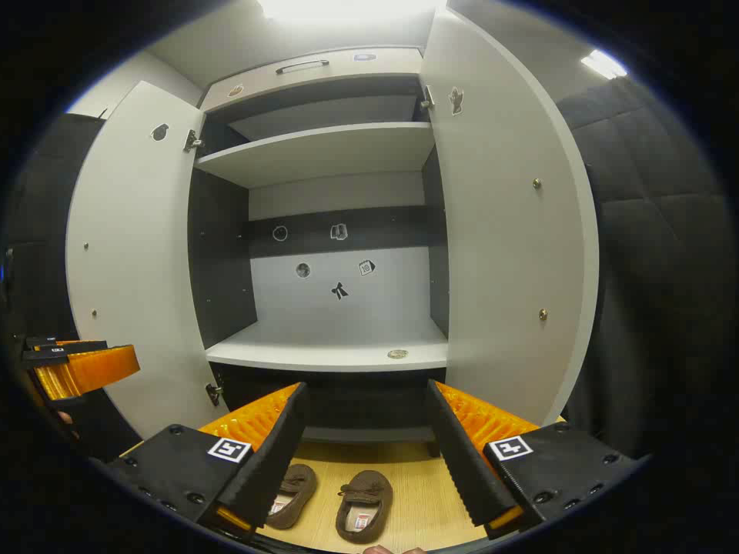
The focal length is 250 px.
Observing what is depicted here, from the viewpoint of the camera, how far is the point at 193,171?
0.355m

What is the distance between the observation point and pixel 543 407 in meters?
0.116

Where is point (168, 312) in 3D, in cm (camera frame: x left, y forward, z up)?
(32.7, 29.7, -6.4)

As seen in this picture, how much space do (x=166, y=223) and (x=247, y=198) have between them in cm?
34.8

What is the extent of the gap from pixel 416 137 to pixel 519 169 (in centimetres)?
31.6

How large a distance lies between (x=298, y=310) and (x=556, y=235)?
635mm

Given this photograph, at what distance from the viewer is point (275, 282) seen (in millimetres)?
646

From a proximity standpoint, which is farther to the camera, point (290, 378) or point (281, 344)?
point (290, 378)

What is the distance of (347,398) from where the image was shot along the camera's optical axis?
508 mm

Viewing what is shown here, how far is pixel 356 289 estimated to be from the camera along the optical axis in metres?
0.642

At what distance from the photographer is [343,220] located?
2.049 ft

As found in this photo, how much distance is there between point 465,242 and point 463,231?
0.054 ft

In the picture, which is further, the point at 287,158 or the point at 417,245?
the point at 417,245

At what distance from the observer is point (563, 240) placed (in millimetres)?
112

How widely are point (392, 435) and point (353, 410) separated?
0.119 metres

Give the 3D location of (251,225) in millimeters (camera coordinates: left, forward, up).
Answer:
(336, 629, 168)

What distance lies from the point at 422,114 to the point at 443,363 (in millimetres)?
535

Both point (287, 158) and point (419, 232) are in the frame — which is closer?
point (287, 158)

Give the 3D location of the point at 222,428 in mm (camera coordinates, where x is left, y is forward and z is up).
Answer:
(68, 77, -79)

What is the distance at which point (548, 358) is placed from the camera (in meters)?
0.125

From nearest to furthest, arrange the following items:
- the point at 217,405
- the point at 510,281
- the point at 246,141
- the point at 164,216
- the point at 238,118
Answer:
the point at 510,281
the point at 164,216
the point at 217,405
the point at 238,118
the point at 246,141

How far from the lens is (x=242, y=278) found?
0.589 metres

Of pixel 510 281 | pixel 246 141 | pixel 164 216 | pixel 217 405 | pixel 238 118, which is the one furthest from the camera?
pixel 246 141
